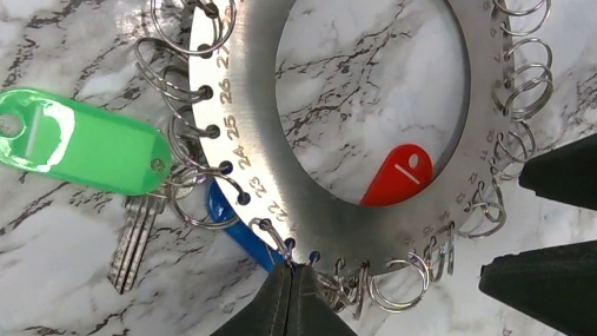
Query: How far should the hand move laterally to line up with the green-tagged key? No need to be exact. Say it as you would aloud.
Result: Seven centimetres to the left.
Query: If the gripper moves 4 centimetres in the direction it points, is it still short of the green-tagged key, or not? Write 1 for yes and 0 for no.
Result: 0
